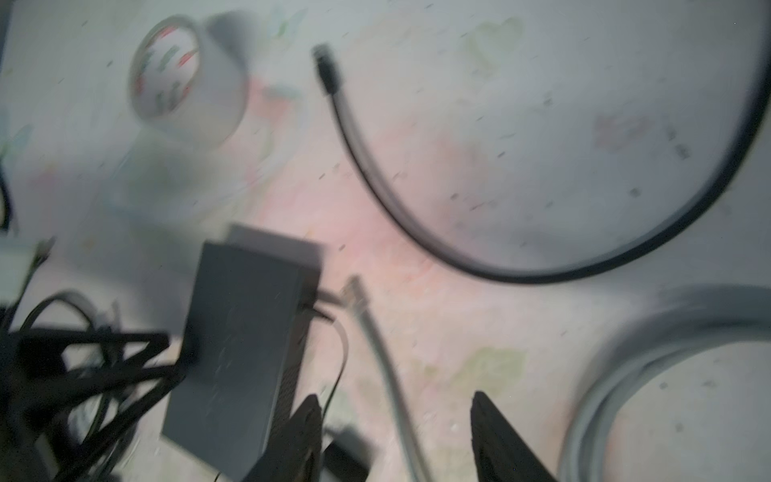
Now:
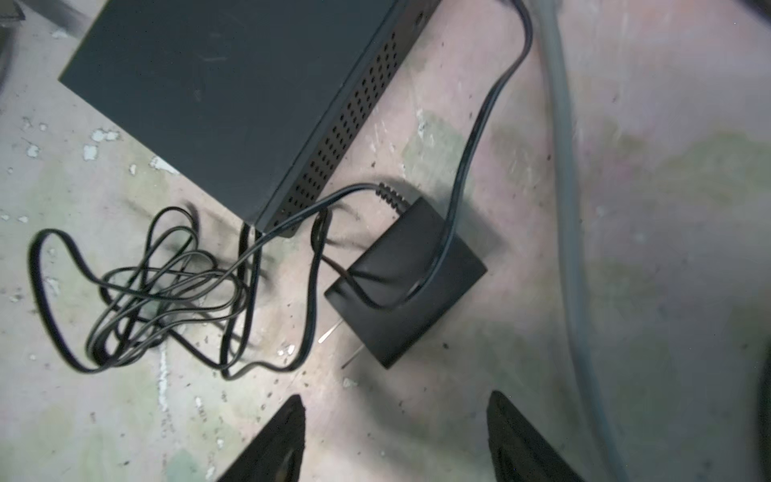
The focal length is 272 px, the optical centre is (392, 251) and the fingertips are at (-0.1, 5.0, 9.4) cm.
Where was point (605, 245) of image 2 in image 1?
[436, 437]
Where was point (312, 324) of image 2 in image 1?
out of view
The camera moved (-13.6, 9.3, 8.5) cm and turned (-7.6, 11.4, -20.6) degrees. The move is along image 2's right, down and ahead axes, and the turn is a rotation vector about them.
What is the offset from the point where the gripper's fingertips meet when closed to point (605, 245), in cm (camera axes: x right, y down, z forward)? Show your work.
Match in image 1: (436, 437)
Lens distortion: small
Without the rotation = (436, 437) rotated by (7.6, -11.4, 20.6) degrees = (324, 384)
Parallax in x = 324 - 605 = -281 px
Pixels from centre = 324 - 392 = -68 px
Depth = (focal length * move right - pixels from centre * move ahead) / parallax = (272 * (-13.6) - (-68) * 8.5) / (-281) = (-3699.2 - (-578)) / (-281) = -3121.2 / (-281) = 11.1 cm
Right of the camera = (x - centre x) * depth / focal length = (605 - 392) * 11.1 / 272 = 8.7 cm
Down from the camera = (y - centre y) * depth / focal length = (245 - 251) * 11.1 / 272 = -0.2 cm
Offset = (right, down, depth) - fingertips = (8.7, -0.2, 11.1) - (-0.1, 5.0, 9.4) = (8.8, -5.2, 1.7) cm
Between the fingers? no
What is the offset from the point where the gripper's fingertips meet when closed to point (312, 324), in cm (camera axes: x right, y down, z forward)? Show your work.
Match in image 1: out of view, so can't triangulate
Estimated depth ~ 11.0 cm
Right of the camera ~ -3.2 cm
Down from the camera ~ 2.7 cm
Offset = (right, down, depth) - fingertips = (-3.2, 2.7, 11.0) - (-0.1, 5.0, 9.4) = (-3.1, -2.3, 1.6) cm
Between the fingers? no
